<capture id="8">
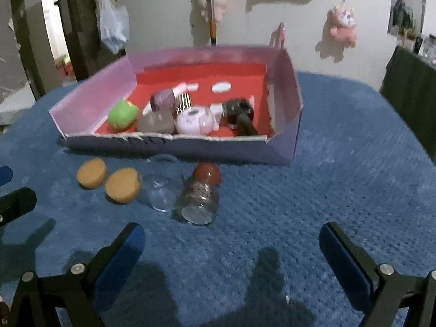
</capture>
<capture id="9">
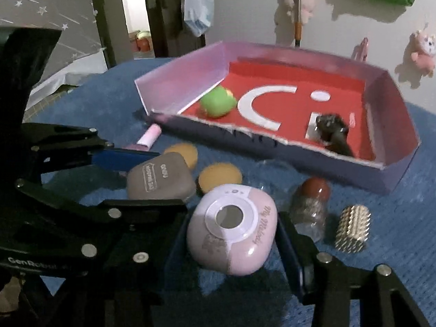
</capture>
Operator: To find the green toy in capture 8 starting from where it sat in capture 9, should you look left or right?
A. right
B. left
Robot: B
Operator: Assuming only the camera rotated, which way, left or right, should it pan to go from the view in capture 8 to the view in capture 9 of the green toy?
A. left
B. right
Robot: A
